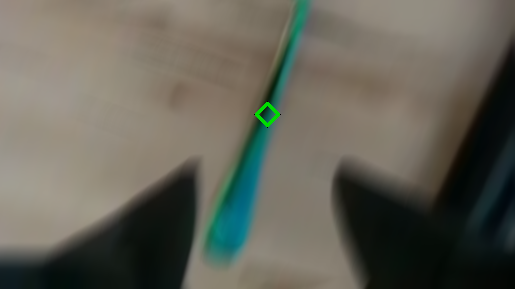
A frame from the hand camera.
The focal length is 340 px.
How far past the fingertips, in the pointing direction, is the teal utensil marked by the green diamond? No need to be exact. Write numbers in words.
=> Thirty-eight millimetres
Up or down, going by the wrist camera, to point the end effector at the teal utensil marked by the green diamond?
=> Up
